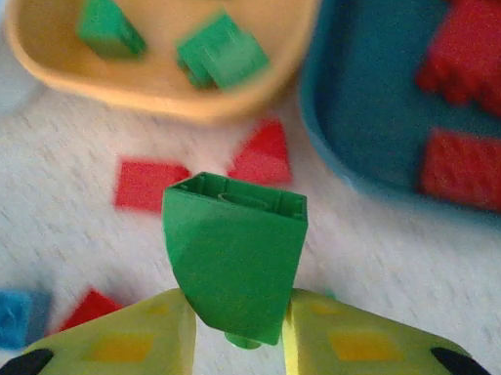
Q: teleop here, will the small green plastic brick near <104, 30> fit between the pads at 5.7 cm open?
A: yes
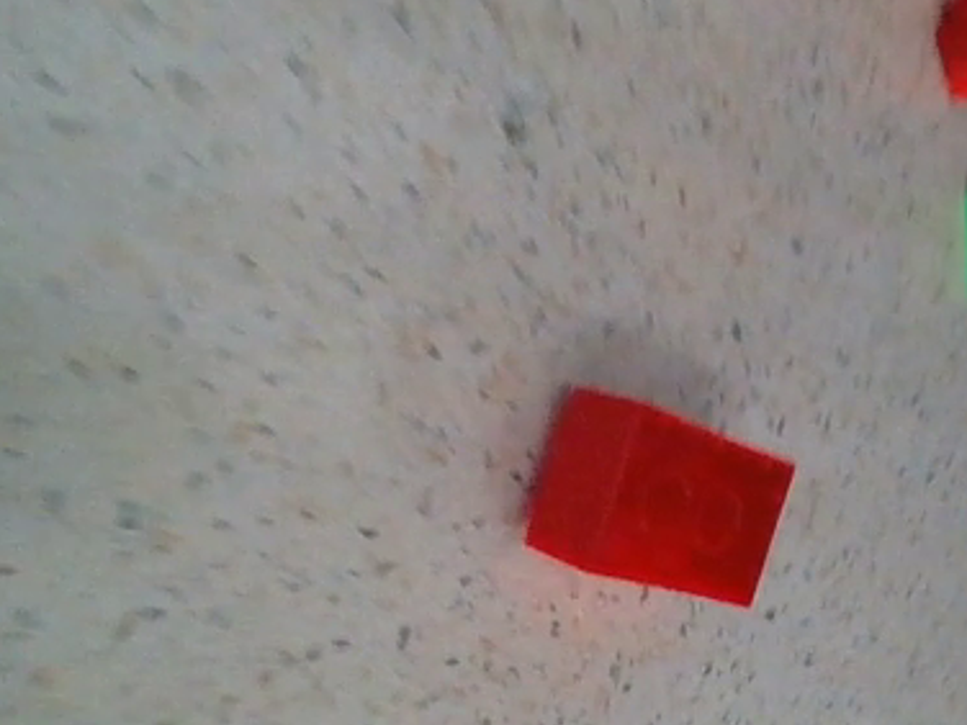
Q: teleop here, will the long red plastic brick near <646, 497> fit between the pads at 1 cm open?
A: no
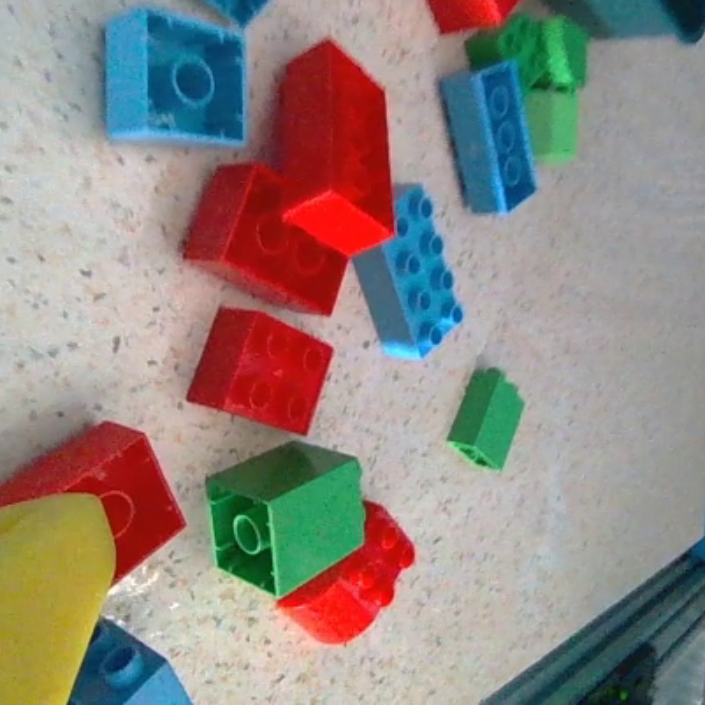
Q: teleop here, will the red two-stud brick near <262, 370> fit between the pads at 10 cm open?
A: yes
